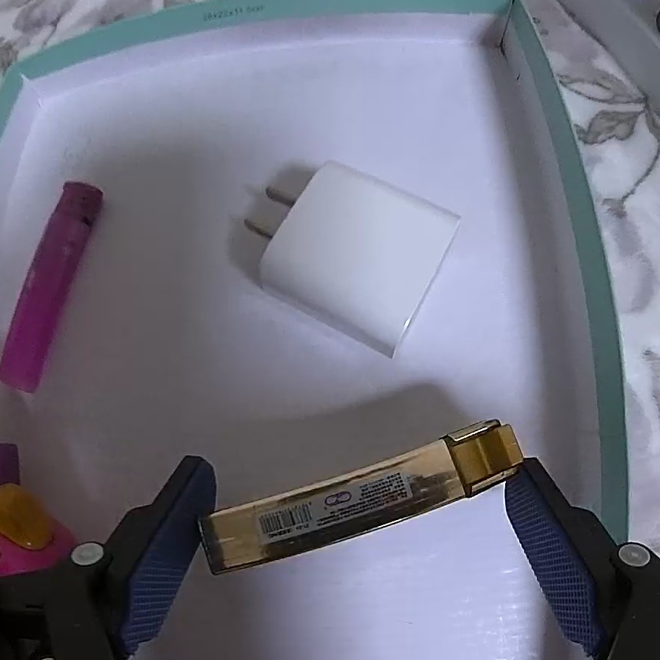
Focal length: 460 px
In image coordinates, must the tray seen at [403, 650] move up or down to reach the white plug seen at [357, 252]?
Up.

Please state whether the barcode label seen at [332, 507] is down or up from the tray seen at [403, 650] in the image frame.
Up.

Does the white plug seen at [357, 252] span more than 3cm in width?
Yes.

